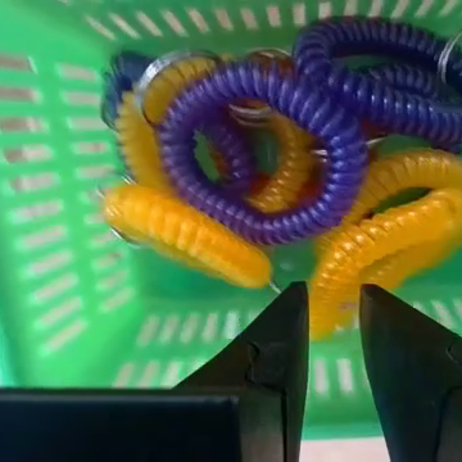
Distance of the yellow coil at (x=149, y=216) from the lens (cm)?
9.8

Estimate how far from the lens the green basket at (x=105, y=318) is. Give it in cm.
12.8

